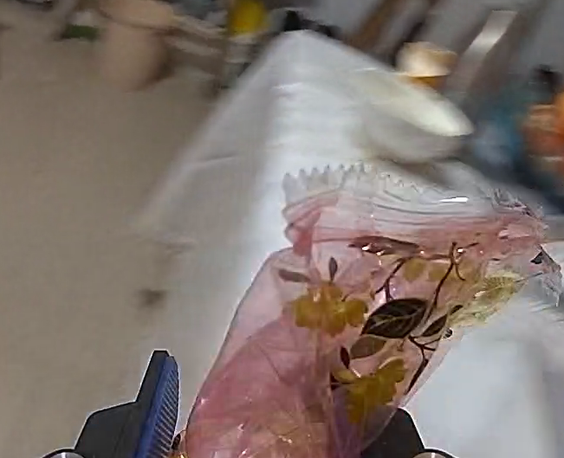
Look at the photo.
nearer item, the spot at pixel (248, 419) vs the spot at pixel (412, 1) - the spot at pixel (248, 419)
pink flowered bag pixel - (313, 396)
